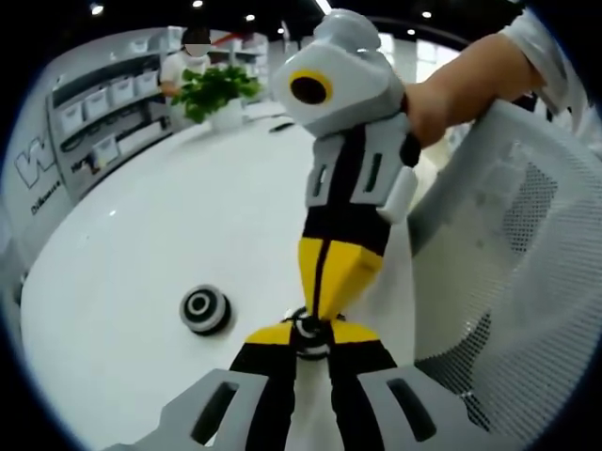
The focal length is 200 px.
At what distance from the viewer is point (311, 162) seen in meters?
0.360

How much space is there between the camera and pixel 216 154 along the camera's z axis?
0.457 metres

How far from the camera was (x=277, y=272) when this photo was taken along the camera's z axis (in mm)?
178

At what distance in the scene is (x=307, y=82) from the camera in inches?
3.65

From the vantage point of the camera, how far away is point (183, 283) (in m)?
0.169

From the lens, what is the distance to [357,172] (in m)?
0.117

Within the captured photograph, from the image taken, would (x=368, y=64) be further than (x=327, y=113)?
No

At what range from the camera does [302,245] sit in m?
0.131

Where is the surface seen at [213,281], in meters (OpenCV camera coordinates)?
(-0.089, 0.048, 0.171)

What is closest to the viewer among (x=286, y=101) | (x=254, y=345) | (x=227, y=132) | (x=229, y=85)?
(x=254, y=345)

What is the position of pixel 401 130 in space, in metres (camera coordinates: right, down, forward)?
(0.053, -0.057, 0.094)

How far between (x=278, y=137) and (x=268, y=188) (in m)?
0.293

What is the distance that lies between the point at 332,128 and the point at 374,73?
0.176 ft

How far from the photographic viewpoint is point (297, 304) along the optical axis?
6.03 inches

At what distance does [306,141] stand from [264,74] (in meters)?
4.370

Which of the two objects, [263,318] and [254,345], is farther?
[263,318]

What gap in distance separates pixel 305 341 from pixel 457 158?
0.784ft
